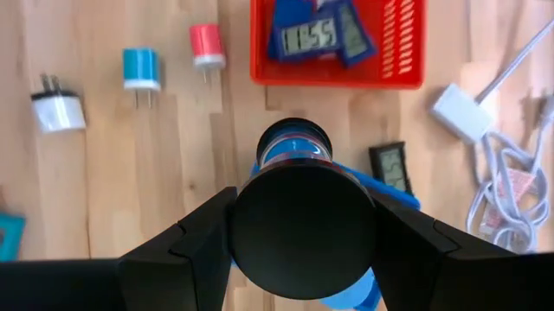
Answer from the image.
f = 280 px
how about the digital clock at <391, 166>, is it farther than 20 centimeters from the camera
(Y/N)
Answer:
Y
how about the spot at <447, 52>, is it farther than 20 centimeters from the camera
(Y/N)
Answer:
Y
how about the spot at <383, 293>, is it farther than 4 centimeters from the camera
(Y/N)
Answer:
Y
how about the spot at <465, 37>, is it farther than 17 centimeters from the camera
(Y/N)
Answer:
Y
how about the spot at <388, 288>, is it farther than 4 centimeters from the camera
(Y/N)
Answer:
Y
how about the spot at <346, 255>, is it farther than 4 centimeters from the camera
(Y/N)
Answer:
Y
